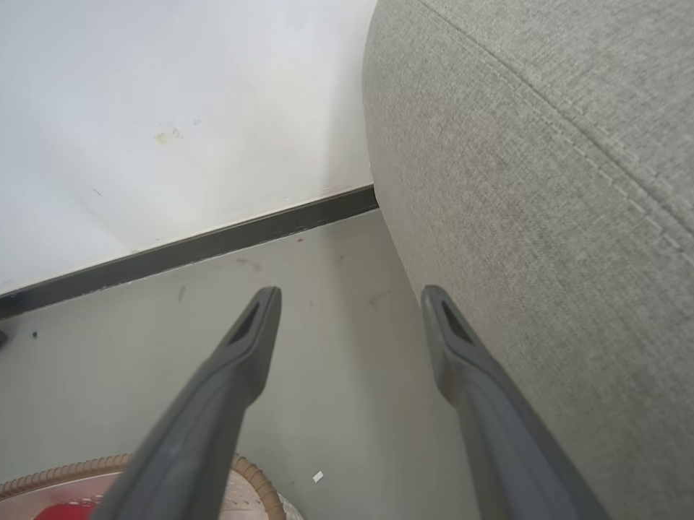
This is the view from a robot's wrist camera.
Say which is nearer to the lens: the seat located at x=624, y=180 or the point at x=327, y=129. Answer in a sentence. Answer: Out of the seat located at x=624, y=180 and the point at x=327, y=129, closest to the camera is the seat located at x=624, y=180.
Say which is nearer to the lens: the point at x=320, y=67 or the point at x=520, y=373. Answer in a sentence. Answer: Out of the point at x=320, y=67 and the point at x=520, y=373, closest to the camera is the point at x=520, y=373.
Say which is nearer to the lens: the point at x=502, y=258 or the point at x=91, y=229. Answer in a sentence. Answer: Out of the point at x=502, y=258 and the point at x=91, y=229, closest to the camera is the point at x=502, y=258.
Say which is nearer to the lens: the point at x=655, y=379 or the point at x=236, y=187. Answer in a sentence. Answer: Out of the point at x=655, y=379 and the point at x=236, y=187, closest to the camera is the point at x=655, y=379.
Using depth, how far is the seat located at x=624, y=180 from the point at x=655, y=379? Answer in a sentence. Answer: The distance of the seat located at x=624, y=180 from the point at x=655, y=379 is about 5.7 cm.
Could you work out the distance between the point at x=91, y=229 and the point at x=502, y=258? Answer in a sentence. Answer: The distance of the point at x=91, y=229 from the point at x=502, y=258 is about 58.7 cm.
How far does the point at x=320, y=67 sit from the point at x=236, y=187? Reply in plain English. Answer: Straight-line distance, the point at x=236, y=187 to the point at x=320, y=67: 19.8 cm.
